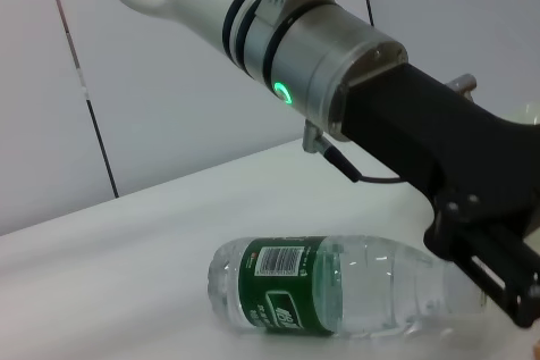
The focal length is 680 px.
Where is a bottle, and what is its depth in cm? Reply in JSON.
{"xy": [346, 285], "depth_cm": 41.9}
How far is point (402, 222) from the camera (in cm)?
59.7
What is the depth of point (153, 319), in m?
0.52
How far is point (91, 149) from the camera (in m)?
0.88
